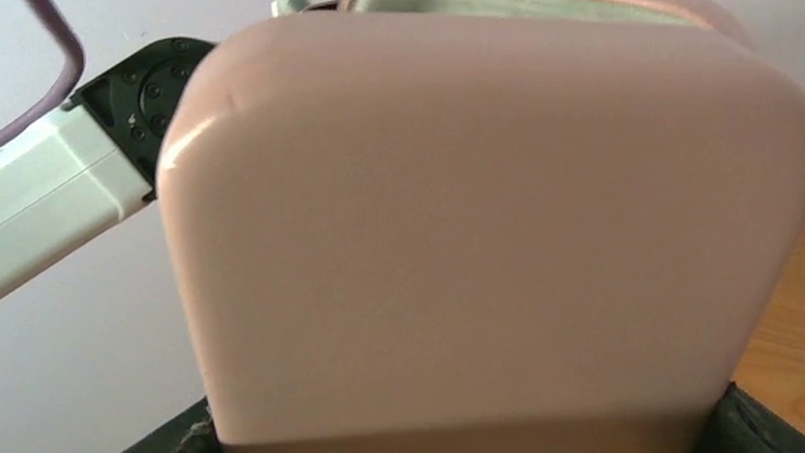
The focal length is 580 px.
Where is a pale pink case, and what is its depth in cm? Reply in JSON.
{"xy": [481, 250], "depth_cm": 6.4}
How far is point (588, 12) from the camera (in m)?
0.082
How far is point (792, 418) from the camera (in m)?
0.338
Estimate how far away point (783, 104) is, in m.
0.060
